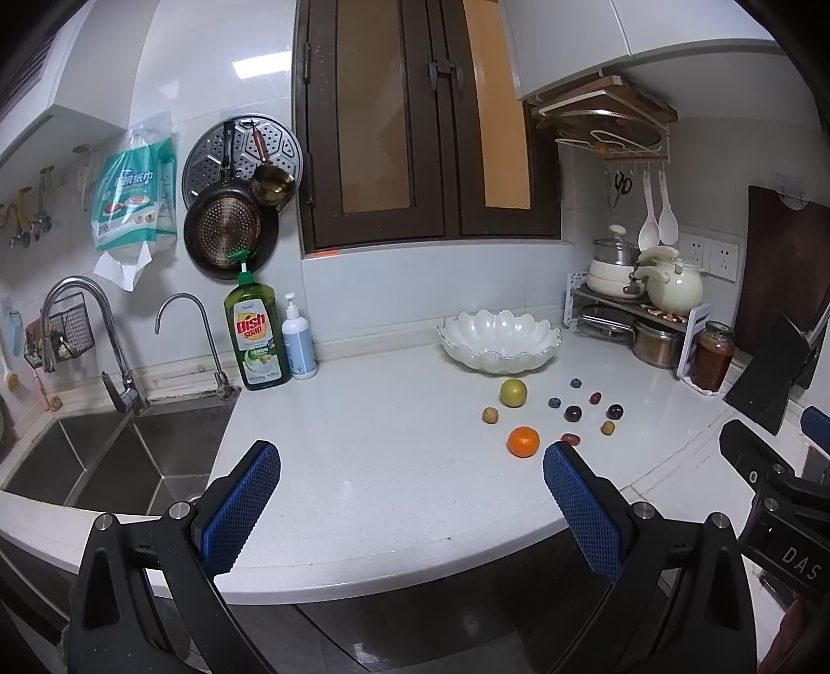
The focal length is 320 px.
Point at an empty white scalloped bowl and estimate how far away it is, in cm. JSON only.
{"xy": [499, 341], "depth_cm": 79.0}
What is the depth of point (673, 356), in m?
0.59
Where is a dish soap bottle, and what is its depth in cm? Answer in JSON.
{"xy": [256, 332], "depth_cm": 59.8}
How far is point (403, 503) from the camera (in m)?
0.36
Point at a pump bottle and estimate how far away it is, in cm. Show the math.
Location: (298, 340)
Endpoints: (288, 293), (306, 379)
Size in pixels = sqrt((306 - 288)**2 + (379 - 293)**2) = 88 px
Physical size ~ 19.1 cm
Distance from the camera = focal length * physical size / size in pixels = 320 * 19.1 / 88 = 69.5 cm
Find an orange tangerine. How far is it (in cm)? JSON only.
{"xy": [523, 441], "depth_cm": 41.5}
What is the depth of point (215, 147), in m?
0.51
